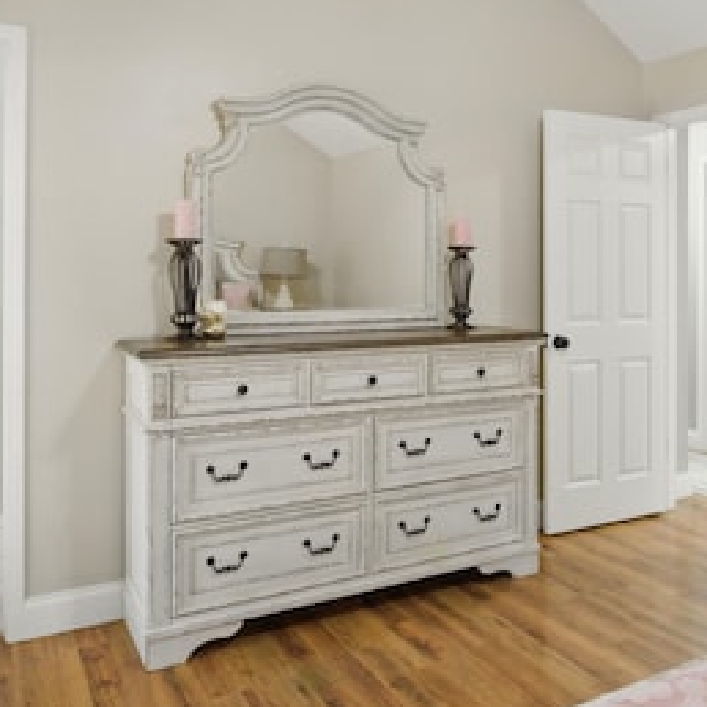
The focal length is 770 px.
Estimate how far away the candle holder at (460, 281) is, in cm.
340.8
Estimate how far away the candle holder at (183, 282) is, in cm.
278.9
